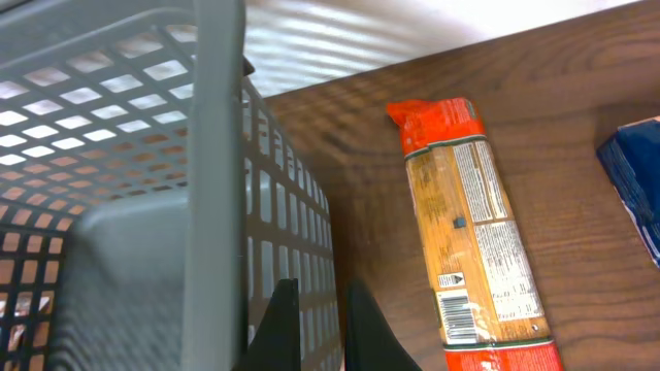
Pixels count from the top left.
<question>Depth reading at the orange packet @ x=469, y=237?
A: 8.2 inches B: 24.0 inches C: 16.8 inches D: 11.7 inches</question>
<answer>D</answer>
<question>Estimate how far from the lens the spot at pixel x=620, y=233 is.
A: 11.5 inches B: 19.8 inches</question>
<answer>A</answer>
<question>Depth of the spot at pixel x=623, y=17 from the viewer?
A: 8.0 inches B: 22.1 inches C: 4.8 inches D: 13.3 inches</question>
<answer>D</answer>
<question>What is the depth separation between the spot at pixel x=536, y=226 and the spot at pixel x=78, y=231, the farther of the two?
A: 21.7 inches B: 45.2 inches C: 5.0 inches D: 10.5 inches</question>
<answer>C</answer>
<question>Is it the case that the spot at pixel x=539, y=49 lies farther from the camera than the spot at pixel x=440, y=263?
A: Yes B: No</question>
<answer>A</answer>
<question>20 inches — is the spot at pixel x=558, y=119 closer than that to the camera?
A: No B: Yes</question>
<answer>B</answer>
